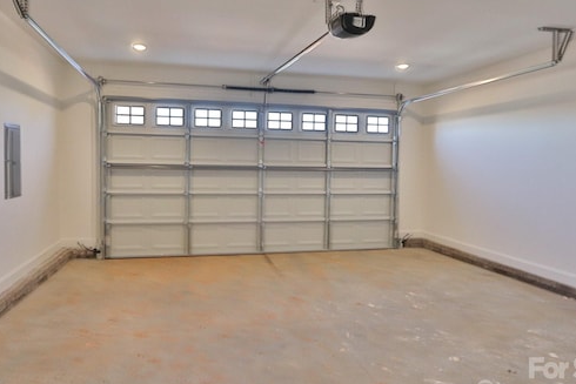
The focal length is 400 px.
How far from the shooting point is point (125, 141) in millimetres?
5519

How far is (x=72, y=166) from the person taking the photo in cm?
535

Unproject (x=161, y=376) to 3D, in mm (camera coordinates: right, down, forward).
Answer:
(-806, 1171, 2547)

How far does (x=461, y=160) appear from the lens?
5902mm

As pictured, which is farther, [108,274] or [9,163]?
[108,274]

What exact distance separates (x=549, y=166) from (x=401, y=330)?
8.87 feet

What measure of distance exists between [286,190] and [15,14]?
3981mm

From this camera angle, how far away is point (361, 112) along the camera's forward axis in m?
6.41

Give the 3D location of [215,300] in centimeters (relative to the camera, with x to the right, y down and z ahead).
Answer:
(-72, 107, 397)

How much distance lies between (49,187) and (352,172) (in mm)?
4341

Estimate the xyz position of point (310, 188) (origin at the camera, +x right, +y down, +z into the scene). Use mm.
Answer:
(355, -60, 6270)

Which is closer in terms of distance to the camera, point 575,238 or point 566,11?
point 566,11

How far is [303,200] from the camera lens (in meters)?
6.27

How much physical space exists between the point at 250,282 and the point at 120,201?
7.72 feet

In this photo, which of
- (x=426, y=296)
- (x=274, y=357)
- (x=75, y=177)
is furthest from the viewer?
(x=75, y=177)

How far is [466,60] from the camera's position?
510 centimetres

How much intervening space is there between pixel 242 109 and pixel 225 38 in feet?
5.96

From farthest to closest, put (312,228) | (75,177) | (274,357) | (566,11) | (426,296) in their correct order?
(312,228) > (75,177) > (426,296) > (566,11) > (274,357)

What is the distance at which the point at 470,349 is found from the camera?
3054 millimetres

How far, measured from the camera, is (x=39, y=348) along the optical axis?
9.32 feet

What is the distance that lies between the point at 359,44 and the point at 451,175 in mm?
2799

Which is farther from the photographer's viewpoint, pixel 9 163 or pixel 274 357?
pixel 9 163

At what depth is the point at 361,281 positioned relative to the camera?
15.6 ft
